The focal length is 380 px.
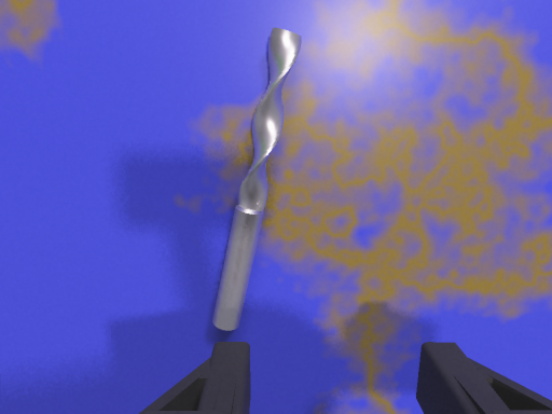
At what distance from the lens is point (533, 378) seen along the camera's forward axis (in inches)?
5.80

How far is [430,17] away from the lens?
11.7 cm

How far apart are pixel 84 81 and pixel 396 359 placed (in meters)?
0.150

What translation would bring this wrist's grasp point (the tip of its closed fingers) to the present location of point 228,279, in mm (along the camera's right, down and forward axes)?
(-32, -19, 28)

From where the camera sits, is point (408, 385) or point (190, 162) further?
point (408, 385)

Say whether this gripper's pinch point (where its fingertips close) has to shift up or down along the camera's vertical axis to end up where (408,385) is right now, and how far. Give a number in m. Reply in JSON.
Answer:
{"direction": "down", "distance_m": 0.026}

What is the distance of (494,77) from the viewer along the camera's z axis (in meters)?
0.121

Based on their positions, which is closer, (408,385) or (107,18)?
(107,18)

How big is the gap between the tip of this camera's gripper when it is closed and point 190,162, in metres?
0.080

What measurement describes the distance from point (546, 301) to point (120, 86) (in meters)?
0.169

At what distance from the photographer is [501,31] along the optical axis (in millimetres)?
117

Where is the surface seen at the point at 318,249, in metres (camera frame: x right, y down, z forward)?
(0.015, 0.015, 0.136)

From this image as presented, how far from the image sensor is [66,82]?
0.405 ft

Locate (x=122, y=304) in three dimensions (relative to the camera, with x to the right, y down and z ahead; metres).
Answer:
(-0.058, 0.037, 0.143)

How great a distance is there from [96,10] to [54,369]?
13.4cm

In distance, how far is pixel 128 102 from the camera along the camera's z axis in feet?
0.409

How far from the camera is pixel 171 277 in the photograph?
5.50 inches

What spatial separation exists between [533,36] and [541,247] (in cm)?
7.1

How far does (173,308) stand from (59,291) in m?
0.043

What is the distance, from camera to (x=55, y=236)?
0.448ft

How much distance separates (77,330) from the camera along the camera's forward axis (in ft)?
0.478

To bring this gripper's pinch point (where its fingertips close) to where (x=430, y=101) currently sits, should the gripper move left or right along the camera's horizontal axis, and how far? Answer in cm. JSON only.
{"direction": "right", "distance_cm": 3.5}

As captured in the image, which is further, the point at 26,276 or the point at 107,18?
the point at 26,276

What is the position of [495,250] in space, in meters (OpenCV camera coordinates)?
(0.078, 0.016, 0.135)
